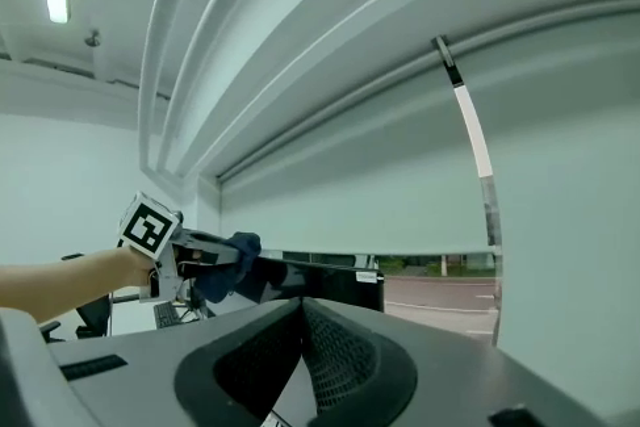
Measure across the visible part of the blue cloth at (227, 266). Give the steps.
Physical span ≈ 14.1 cm
Edge pixels: (204, 296), (255, 233)
Span in pixels = √((255 - 204)² + (296 - 233)²) = 81 px
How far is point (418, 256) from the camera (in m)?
0.53
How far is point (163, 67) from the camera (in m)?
1.85
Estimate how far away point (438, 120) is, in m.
0.49
